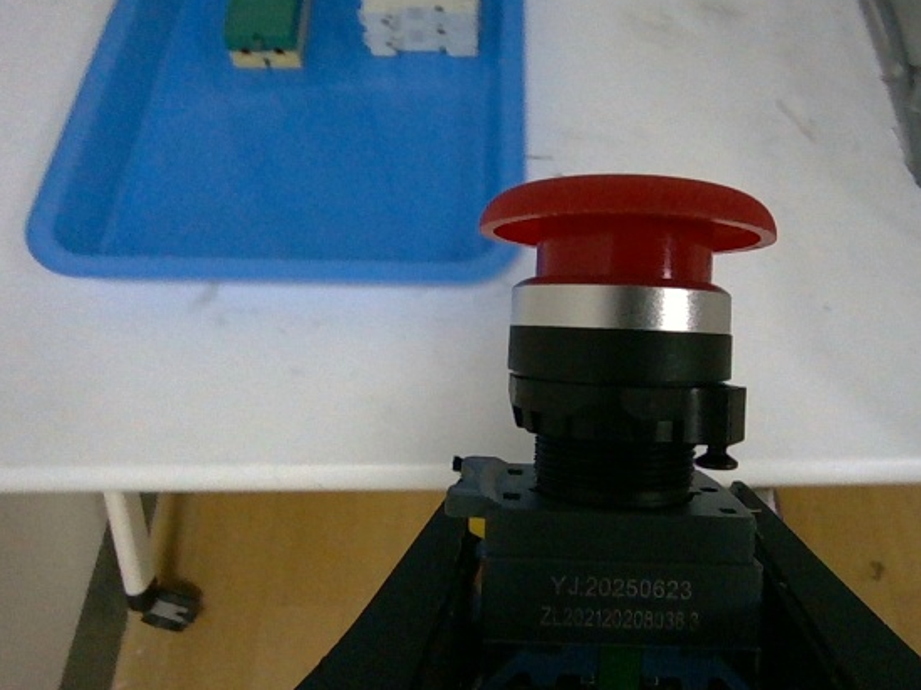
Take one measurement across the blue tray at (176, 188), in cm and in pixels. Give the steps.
True span ≈ 26.6 cm
Edges: (76, 103), (522, 103)
Apparent span = 522 − 76 = 446 px
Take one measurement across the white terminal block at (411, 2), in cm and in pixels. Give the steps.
True span ≈ 7.5 cm
Edges: (363, 2), (478, 2)
Apparent span = 478 − 363 = 115 px
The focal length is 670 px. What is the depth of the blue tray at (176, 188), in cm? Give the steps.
Depth = focal length × true span ÷ apparent span = 670 × 26.6 ÷ 446 = 40.0 cm
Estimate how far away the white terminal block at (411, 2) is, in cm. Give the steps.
Depth = focal length × true span ÷ apparent span = 670 × 7.5 ÷ 115 = 43.7 cm
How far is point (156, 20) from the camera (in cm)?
43.9
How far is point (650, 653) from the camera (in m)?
0.07
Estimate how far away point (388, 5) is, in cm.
43.4
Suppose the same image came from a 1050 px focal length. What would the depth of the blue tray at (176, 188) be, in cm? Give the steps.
Depth = focal length × true span ÷ apparent span = 1050 × 26.6 ÷ 446 = 62.6 cm
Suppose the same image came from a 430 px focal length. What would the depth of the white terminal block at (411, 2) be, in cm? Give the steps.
Depth = focal length × true span ÷ apparent span = 430 × 7.5 ÷ 115 = 28.0 cm
